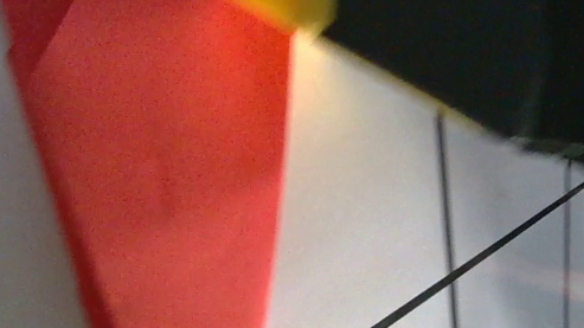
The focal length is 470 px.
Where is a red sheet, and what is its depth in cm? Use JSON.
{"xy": [153, 87], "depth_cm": 9.0}
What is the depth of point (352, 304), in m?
0.138
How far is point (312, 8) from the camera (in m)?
0.071
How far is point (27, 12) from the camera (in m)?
0.075
